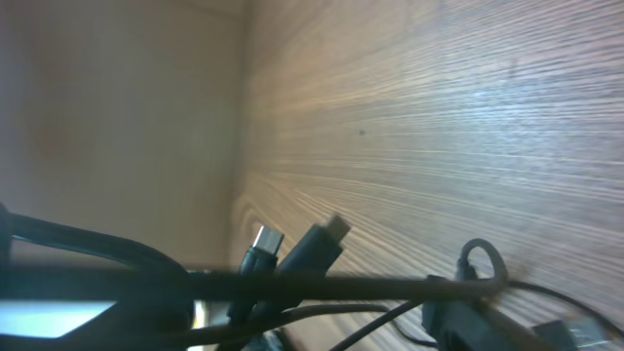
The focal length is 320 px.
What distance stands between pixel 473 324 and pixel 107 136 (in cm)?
82.0

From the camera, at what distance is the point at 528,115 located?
187mm

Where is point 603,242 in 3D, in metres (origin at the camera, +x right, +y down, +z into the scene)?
(0.145, 0.033, 0.154)

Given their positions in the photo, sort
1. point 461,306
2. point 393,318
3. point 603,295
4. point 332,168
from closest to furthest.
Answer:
point 461,306, point 603,295, point 393,318, point 332,168

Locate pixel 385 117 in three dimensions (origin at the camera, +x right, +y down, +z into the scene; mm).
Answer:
(74, -55, 304)

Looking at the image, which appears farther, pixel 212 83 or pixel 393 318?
pixel 212 83

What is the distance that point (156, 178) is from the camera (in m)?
0.77

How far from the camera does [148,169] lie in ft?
2.48

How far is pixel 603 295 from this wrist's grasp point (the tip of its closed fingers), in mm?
158

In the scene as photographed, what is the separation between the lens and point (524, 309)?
0.19 m

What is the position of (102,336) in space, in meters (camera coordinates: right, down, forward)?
(-0.039, 0.031, 0.059)

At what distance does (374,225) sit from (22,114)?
0.76m

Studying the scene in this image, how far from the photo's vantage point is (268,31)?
62.4 centimetres

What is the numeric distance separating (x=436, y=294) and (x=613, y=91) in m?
0.15

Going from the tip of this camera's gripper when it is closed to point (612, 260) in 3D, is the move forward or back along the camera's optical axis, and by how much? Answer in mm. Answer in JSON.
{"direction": "forward", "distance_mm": 57}

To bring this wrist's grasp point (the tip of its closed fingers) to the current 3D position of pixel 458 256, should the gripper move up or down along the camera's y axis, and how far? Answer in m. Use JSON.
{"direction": "down", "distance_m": 0.024}

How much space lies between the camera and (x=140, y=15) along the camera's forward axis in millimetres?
710

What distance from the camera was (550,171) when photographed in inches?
6.92

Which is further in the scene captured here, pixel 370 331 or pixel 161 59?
pixel 161 59

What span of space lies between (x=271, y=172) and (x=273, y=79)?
174mm

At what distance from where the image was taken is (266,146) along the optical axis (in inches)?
24.26

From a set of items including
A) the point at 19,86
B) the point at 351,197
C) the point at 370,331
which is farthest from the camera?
the point at 19,86

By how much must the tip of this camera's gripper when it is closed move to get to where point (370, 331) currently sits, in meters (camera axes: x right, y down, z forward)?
(0.062, 0.121, 0.217)

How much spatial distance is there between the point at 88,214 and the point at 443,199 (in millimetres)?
783

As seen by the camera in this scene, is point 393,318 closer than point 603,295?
No

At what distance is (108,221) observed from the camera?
0.74 meters

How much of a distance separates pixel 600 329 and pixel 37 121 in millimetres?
900
